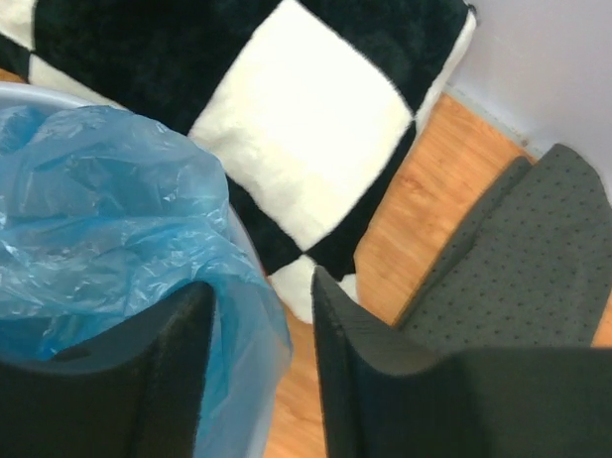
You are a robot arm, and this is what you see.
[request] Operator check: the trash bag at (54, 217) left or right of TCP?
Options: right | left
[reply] left
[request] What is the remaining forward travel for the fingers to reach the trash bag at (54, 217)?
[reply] 1.2 cm
